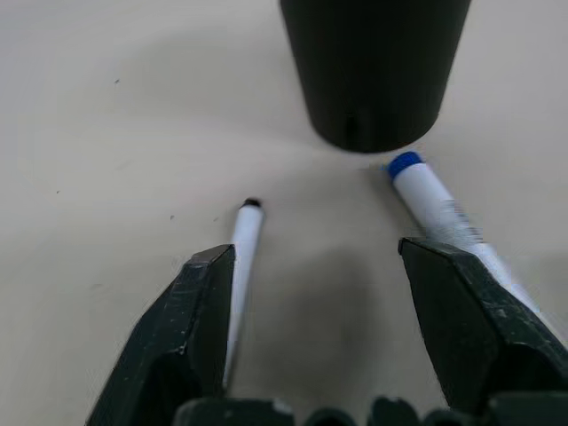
the dark-tipped marker located at (241, 267) observed depth - 12.6 cm
the surface at (371, 139) camera range - 14.5 cm
the surface at (201, 303) observed depth - 6.9 cm
depth order the surface at (306, 299) vs the surface at (376, 145) - farther - The surface at (376, 145)
the surface at (369, 158) camera range - 15.0 cm
range to the surface at (252, 343) - 11.2 cm
lens-to-surface at (367, 324) distance - 10.9 cm
